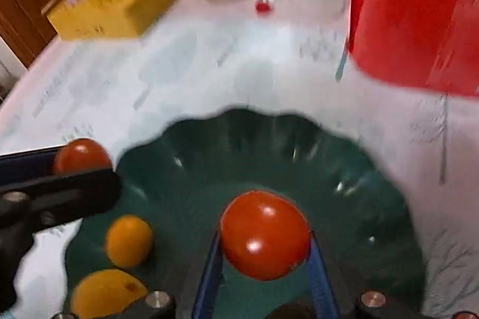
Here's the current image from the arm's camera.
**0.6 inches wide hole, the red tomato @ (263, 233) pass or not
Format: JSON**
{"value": false}

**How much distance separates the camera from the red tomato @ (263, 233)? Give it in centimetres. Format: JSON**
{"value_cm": 10.5}

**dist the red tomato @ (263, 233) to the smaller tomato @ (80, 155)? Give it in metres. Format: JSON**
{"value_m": 0.086}

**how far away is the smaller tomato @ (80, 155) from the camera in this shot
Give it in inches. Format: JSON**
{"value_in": 4.9}

